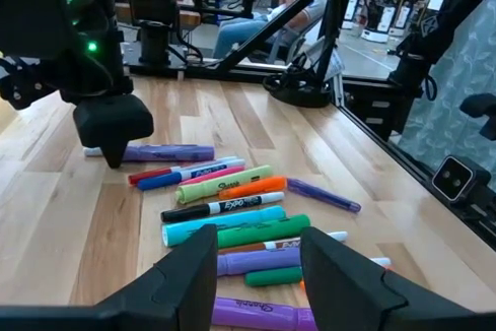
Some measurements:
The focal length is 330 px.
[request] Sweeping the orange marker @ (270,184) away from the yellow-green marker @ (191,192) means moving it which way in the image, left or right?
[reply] right
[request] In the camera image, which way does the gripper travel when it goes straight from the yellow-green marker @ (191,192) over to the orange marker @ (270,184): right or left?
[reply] right
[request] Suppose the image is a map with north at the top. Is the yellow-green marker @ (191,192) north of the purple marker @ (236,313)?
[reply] yes
